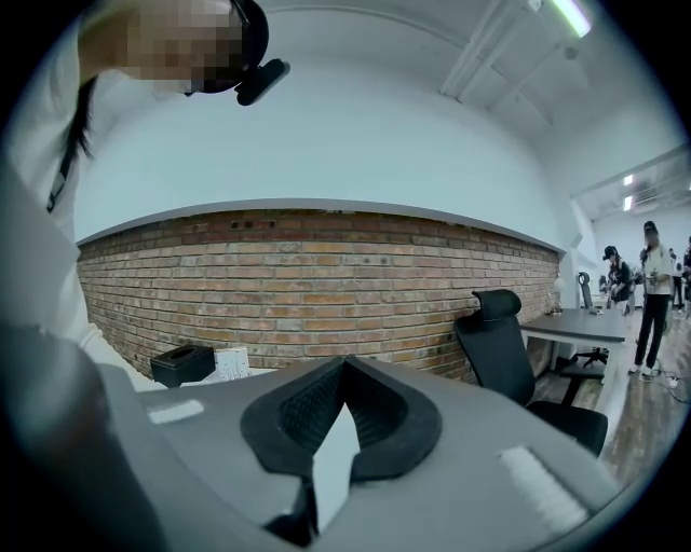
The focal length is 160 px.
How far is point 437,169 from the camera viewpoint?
75.5 centimetres

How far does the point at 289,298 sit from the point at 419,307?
64.6cm

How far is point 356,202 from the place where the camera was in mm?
672

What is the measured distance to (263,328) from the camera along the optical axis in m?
0.69

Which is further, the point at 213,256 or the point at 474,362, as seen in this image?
the point at 213,256

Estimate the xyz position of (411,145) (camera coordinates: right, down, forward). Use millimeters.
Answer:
(390, -750, 753)

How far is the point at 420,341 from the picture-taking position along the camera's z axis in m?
0.78

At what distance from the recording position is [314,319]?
2.372 ft

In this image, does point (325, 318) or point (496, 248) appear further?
point (496, 248)

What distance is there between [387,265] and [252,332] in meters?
0.72

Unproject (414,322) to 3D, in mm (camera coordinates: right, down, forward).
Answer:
(360, 245, 785)

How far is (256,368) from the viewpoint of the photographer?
26.26 inches

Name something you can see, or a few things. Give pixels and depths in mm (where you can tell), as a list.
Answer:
- black box [181,366]
- brick wall [323,290]: 741 mm

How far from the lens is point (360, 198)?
0.67m

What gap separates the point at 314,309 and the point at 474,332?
80.1cm

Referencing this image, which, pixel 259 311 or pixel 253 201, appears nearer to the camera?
pixel 253 201

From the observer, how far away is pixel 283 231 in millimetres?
743

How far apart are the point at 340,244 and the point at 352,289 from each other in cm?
22.3
